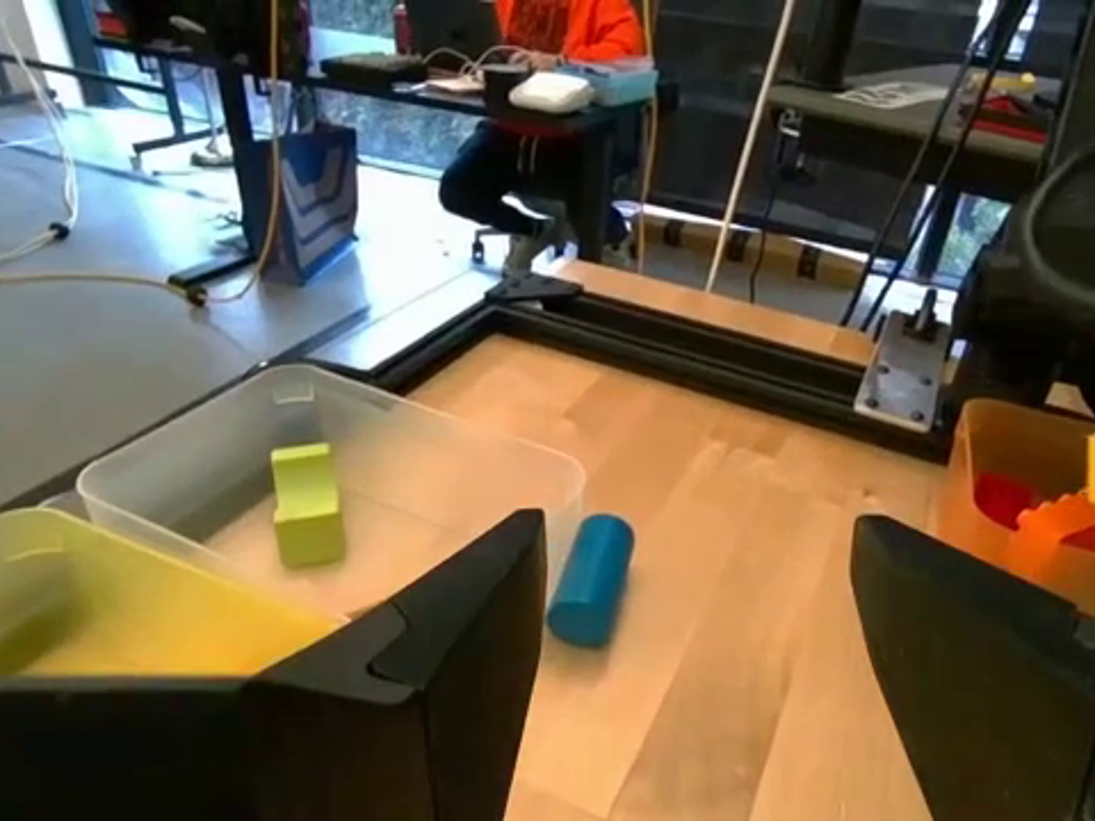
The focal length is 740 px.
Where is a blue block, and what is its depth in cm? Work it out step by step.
Pixel: (585, 607)
Opposite edges: (573, 644), (615, 516)
Size in pixels = √((615 − 573)² + (644 − 516)²) = 135 px
Real size ≈ 6.4 cm
Depth = focal length × real size / size in pixels = 740 × 6.4 / 135 = 35.1 cm
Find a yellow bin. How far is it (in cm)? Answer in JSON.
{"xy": [37, 596], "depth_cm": 29.3}
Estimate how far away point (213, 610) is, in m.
0.271
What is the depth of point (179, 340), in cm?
225.4
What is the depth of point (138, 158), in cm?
356.0
